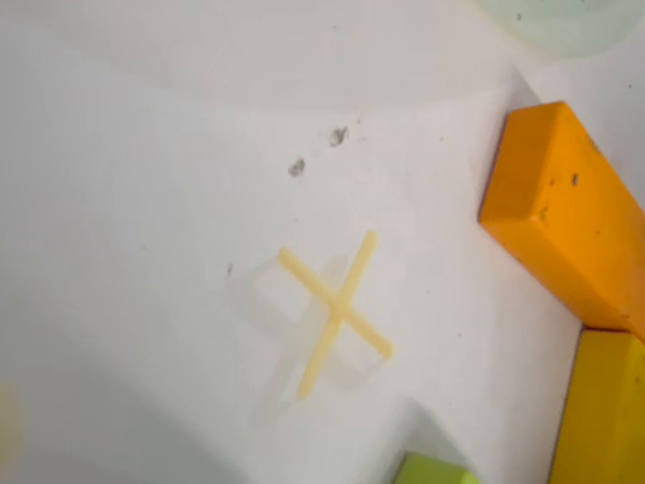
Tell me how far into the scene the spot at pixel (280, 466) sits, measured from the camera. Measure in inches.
Around 4.1in.
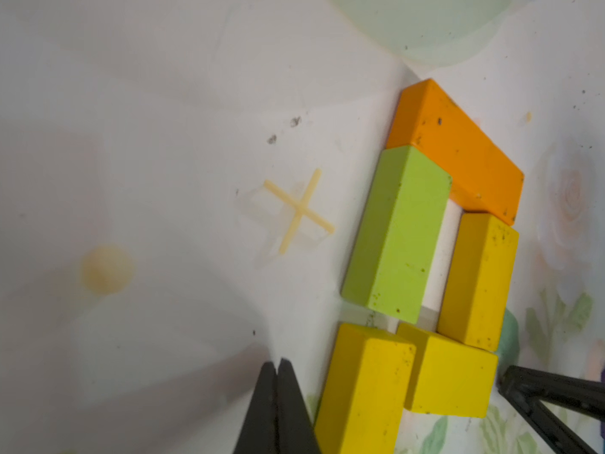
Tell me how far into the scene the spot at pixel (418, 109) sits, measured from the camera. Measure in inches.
Around 4.6in.
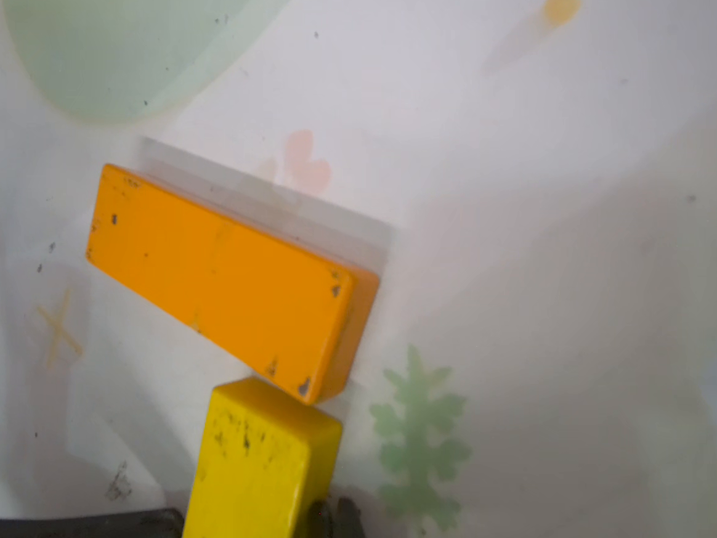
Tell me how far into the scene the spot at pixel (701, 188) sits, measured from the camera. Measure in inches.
Around 2.8in.
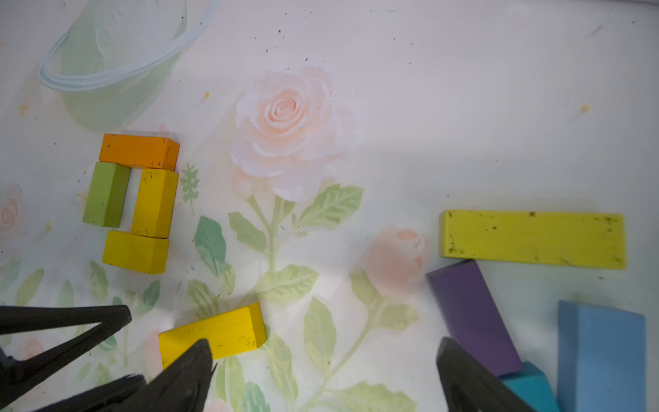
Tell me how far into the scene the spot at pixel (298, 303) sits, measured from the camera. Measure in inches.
Around 7.1in.
